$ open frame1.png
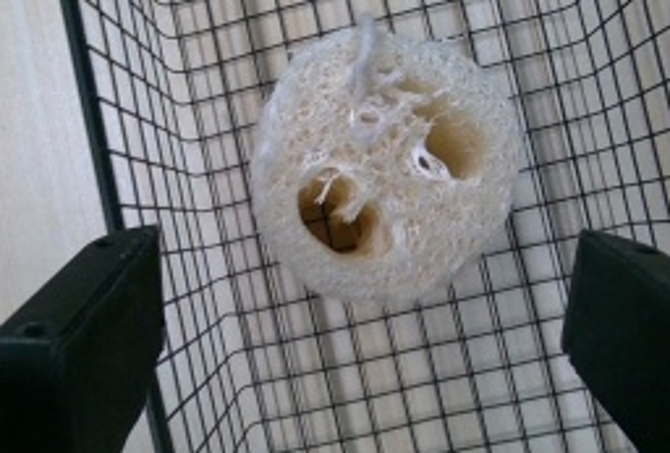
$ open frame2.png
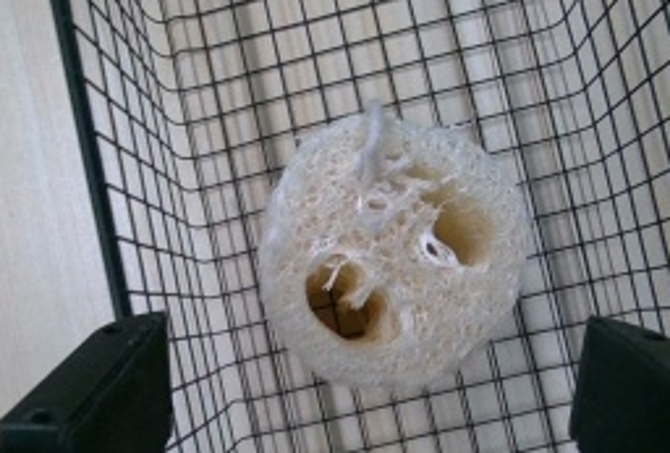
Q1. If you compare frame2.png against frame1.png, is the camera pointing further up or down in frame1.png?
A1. down

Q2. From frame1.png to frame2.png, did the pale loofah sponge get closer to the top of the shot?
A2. no

